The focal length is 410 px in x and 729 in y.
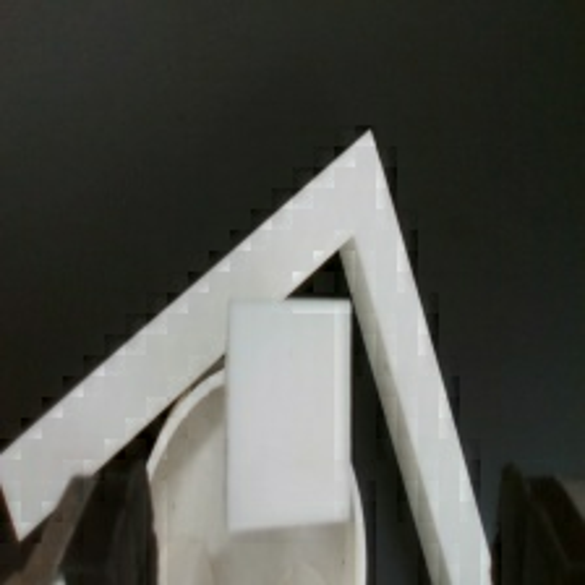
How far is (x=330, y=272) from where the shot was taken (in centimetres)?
21.7

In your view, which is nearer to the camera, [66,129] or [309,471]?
[309,471]

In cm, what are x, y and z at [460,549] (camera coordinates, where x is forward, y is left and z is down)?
(20.0, -7.9, 7.1)

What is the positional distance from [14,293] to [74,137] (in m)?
0.049

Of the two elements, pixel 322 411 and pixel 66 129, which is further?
pixel 66 129

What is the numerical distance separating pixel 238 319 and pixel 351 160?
9.2 centimetres

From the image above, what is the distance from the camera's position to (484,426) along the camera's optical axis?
0.764 ft

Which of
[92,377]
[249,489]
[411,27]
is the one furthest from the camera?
[411,27]

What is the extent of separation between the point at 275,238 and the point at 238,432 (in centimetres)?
7.5

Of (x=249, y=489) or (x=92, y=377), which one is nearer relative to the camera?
(x=249, y=489)

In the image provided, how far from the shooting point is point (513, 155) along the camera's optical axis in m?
0.237

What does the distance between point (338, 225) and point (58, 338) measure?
0.135 meters

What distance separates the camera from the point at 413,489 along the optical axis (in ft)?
0.697

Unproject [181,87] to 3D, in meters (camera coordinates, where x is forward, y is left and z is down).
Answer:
(0.206, 0.058, -0.056)

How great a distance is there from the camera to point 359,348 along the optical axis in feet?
0.722

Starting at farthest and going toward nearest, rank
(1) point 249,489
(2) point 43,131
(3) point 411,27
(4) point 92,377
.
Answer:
(3) point 411,27, (2) point 43,131, (4) point 92,377, (1) point 249,489

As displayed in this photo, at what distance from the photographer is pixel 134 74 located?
20.3 centimetres

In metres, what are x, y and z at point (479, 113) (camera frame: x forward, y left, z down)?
(0.234, -0.103, -0.055)

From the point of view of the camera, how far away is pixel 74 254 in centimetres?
19.7

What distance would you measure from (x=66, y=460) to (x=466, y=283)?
203 mm

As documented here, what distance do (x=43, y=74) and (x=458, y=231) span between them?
21.7cm

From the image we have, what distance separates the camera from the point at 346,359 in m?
0.128

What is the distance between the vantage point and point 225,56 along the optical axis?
210 mm
